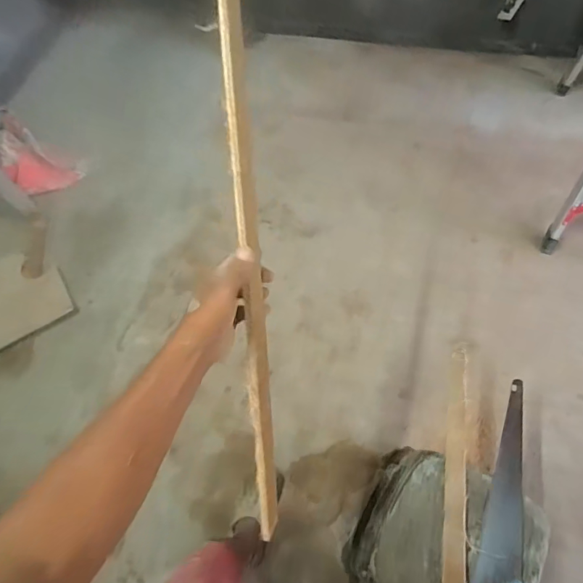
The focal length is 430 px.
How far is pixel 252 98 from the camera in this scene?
2.44 meters

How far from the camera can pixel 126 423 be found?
42.3 centimetres

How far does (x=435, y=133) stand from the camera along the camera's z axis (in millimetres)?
2141

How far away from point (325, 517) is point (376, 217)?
1.21 metres

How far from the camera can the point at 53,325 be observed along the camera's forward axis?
180.1cm

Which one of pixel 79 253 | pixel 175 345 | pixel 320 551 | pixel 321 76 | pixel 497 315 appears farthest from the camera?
pixel 321 76

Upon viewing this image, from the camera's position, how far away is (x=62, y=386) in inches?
66.45

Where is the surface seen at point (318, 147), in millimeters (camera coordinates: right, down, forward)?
(160, -705, 2208)

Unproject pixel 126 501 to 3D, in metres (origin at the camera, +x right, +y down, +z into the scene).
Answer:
(-0.143, 0.189, 0.398)

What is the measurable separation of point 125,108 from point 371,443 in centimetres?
181.8

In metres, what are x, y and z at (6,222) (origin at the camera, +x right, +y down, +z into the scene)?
(-1.108, -0.259, 1.964)

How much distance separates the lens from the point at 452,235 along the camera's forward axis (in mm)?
1816

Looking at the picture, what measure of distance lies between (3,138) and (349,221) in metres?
1.61

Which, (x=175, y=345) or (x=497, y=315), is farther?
(x=497, y=315)

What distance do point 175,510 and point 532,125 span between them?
2318 mm

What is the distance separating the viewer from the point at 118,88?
215.1 cm

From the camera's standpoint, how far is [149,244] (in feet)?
5.89

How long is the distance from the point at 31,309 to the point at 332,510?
1.36 m

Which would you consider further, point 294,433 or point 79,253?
point 79,253

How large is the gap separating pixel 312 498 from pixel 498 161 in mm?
1718

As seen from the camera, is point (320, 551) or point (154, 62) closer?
point (320, 551)

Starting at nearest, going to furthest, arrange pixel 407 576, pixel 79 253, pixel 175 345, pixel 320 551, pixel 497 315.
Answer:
pixel 175 345
pixel 407 576
pixel 320 551
pixel 497 315
pixel 79 253

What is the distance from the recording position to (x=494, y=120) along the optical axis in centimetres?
214.2
